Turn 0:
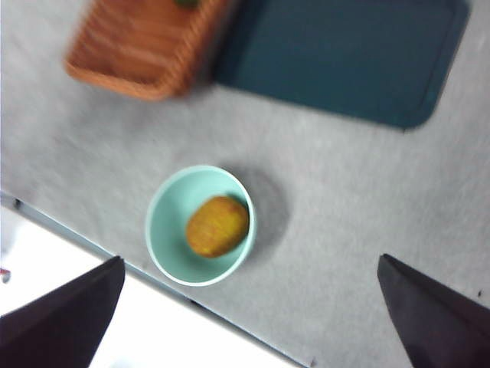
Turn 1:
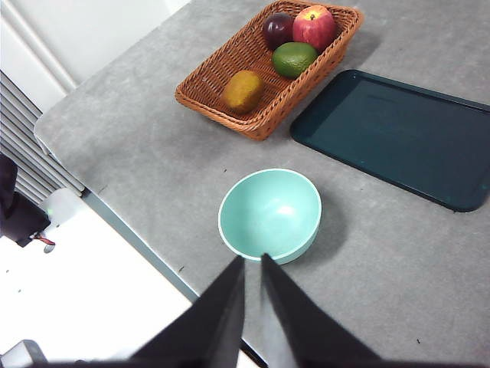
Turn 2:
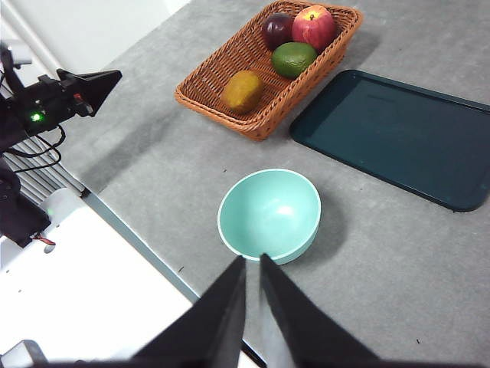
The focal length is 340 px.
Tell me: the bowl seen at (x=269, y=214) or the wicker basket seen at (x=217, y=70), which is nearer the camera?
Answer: bowl
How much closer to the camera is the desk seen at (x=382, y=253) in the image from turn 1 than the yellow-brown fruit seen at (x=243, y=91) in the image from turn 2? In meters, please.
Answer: 0.141
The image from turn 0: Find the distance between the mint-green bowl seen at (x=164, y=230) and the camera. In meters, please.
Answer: 0.377
